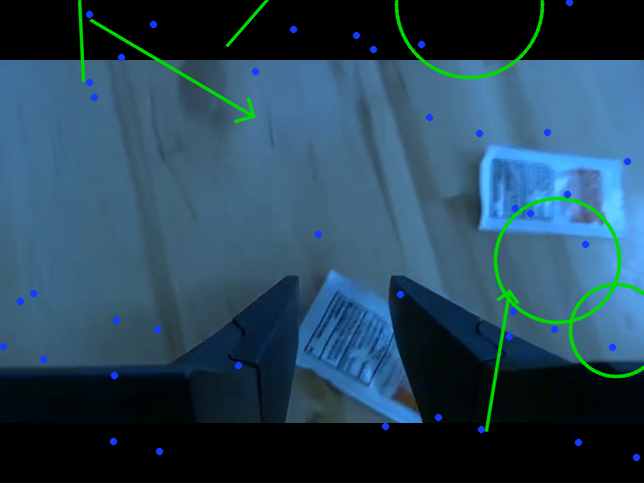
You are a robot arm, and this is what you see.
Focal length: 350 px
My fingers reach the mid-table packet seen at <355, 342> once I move 0.1 in to the right, 0.9 in down and 0.2 in forward.
